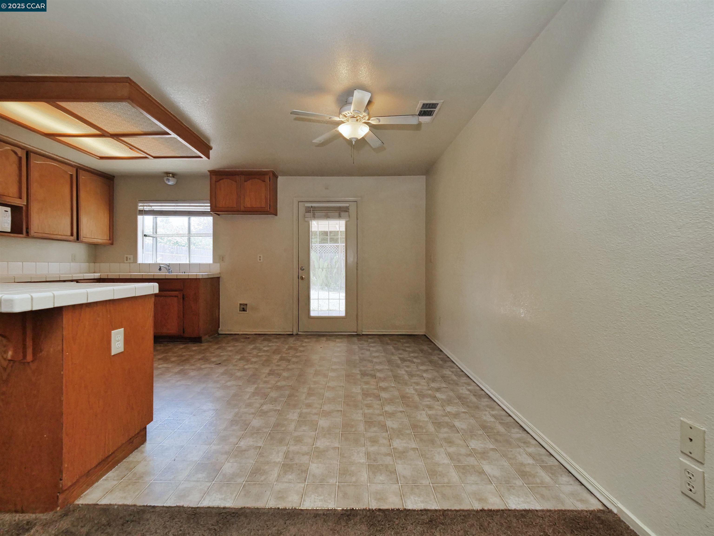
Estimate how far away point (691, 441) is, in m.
0.949
